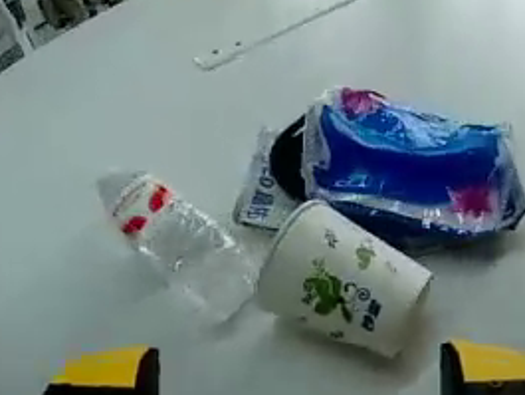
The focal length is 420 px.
(1) With the camera looking straight north, which compass direction, east or west, leads from the white paper cup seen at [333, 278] toward the blue floral tissue pack?
Solution: East
(2) To tow the white paper cup over to the blue floral tissue pack, which way should the robot drag it, left or right?
Solution: Right
(3) With a dark bar growing down from the image's top, would the white paper cup stay uncovered longer than the blue floral tissue pack?
Solution: Yes
(4) Would a line sliding down from the top of the photo reach the white paper cup before the blue floral tissue pack?
Solution: No
